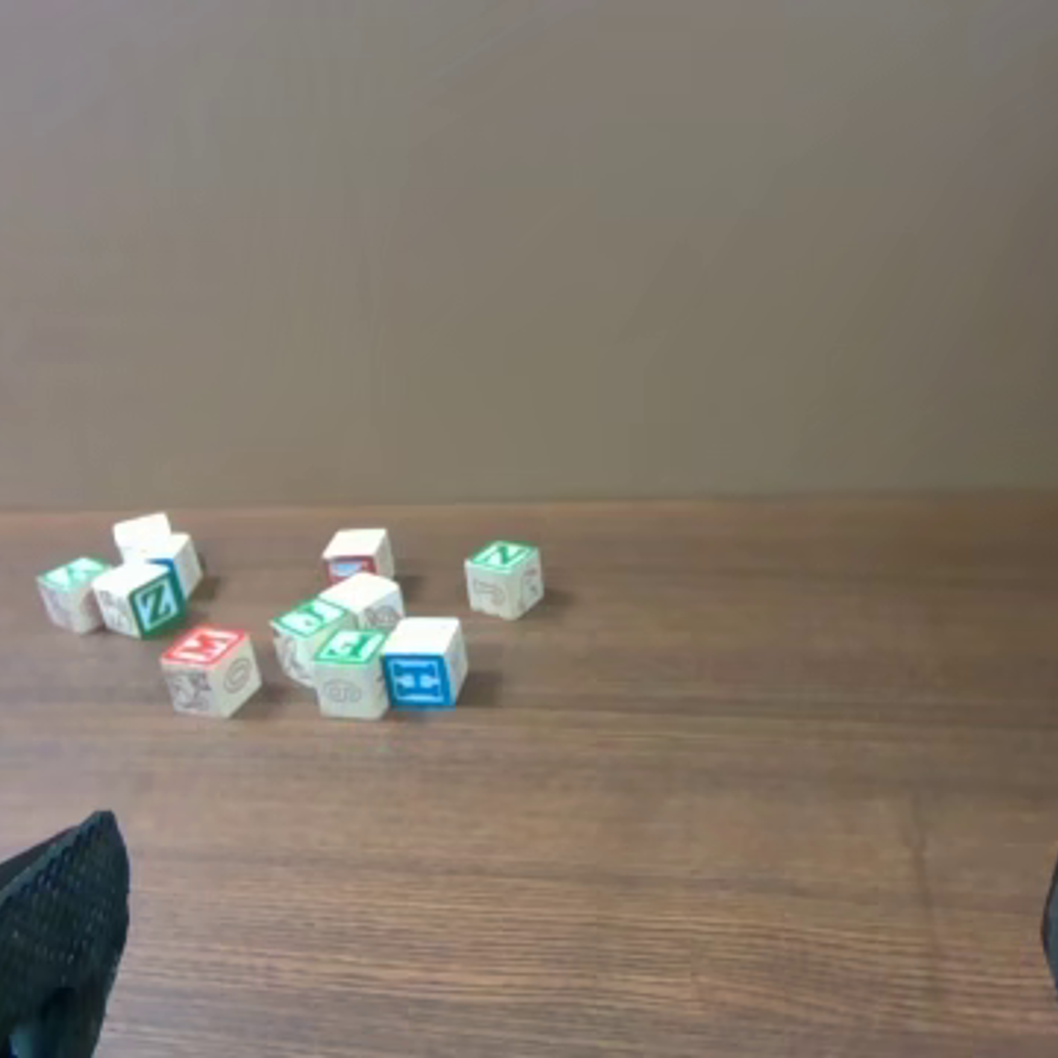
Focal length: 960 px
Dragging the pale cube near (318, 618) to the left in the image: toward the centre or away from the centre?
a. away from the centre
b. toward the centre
a
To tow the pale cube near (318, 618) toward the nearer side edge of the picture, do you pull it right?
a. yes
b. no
b
